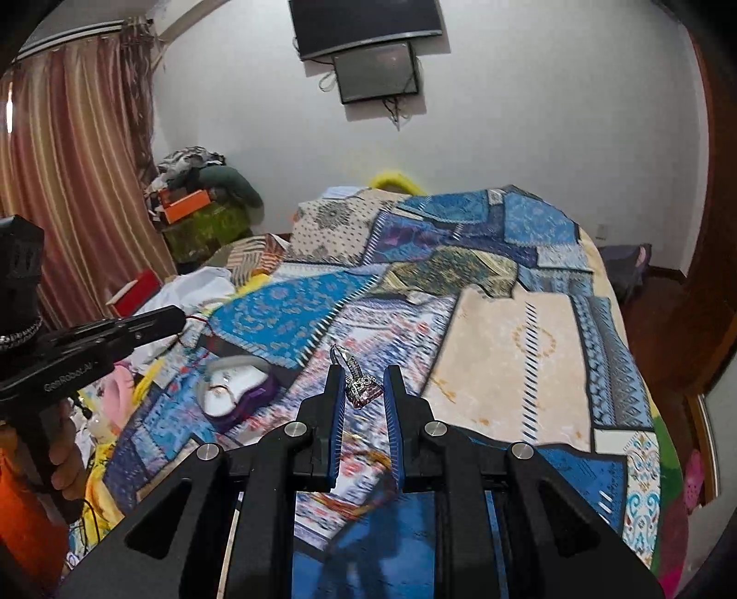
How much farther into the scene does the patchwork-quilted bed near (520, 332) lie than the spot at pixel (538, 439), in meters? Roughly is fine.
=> 0.12 m
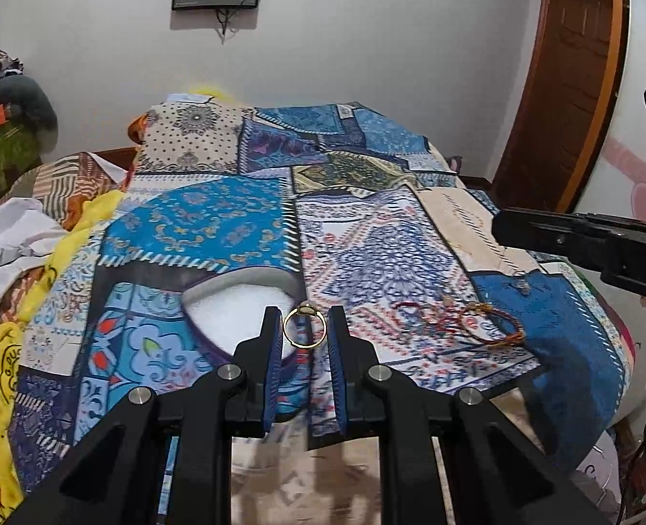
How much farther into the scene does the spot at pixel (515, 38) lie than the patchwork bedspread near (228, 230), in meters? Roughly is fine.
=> 0.96 m
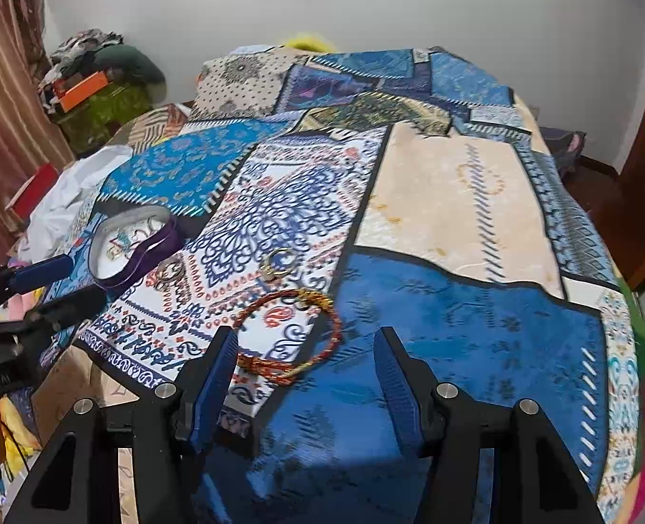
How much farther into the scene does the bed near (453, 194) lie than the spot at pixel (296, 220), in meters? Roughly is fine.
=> 0.04 m
